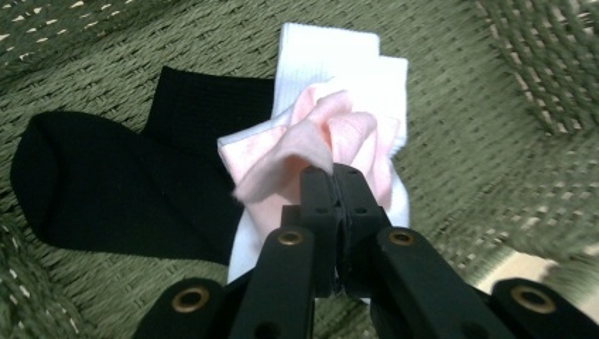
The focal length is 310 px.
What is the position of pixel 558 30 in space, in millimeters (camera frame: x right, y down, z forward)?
(191, -103, 224)

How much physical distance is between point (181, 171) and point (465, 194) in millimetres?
218

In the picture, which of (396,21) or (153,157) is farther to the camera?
(396,21)

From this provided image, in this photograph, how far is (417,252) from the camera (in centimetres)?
6.7

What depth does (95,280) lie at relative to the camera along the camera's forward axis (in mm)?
184

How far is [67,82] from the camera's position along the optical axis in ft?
0.617

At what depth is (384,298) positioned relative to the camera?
7.2 cm

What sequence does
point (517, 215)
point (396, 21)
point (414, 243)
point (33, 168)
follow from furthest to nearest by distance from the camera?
point (396, 21), point (517, 215), point (33, 168), point (414, 243)

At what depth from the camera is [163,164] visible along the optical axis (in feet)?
0.570

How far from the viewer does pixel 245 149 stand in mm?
168

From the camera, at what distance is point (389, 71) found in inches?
9.03

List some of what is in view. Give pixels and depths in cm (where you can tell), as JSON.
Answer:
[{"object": "white sock", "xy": [332, 52], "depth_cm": 21.4}, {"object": "pink sock", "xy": [311, 137]}, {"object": "basket", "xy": [496, 106], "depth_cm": 26.3}]

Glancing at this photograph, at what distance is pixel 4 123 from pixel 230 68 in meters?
0.137

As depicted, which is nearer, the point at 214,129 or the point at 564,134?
the point at 214,129

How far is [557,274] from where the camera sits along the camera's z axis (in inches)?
5.43

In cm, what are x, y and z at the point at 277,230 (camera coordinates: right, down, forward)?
(-0.5, 1.5, 7.5)

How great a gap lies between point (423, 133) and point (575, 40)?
0.121 metres

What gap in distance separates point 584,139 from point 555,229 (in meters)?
0.117
